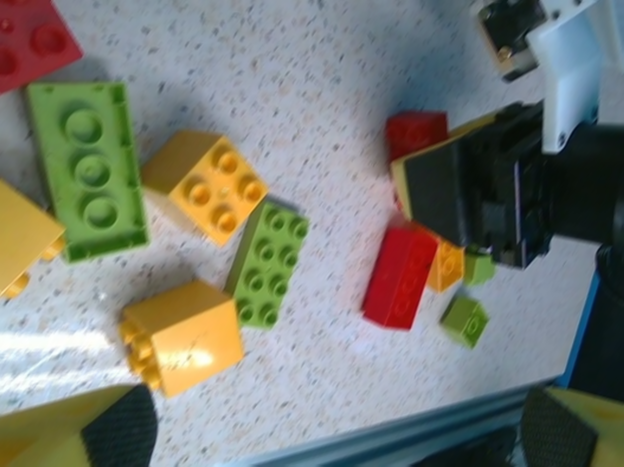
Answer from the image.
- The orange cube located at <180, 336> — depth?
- ~18.8 cm.
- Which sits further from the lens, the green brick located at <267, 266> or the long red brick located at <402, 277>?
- The long red brick.
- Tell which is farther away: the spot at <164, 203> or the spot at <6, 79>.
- The spot at <164, 203>.
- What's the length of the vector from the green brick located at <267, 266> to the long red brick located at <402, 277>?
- ~10.1 cm.
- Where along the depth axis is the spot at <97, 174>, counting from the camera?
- ~17.5 cm.
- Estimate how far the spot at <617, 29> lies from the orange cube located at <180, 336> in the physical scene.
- ~36.8 cm.
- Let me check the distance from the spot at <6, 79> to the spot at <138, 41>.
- ~5.5 cm.
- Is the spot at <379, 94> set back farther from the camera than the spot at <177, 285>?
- Yes.
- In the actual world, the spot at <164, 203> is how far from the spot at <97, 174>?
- ~2.6 cm.
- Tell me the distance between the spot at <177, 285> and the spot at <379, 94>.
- ~16.2 cm.
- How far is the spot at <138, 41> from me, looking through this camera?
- ~18.4 cm.
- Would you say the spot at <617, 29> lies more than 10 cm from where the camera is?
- Yes.
